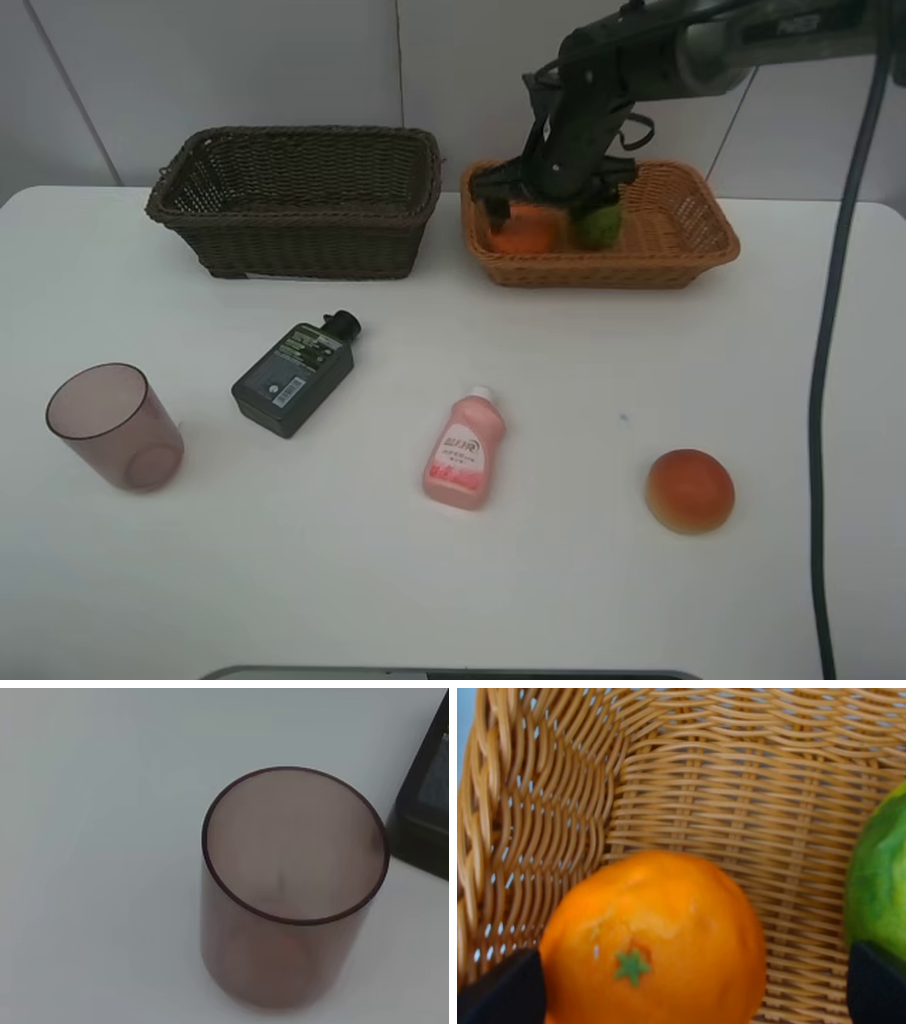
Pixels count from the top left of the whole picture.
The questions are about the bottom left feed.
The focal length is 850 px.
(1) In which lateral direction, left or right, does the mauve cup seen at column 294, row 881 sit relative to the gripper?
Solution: right
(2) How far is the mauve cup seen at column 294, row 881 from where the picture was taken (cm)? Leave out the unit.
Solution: 36.4
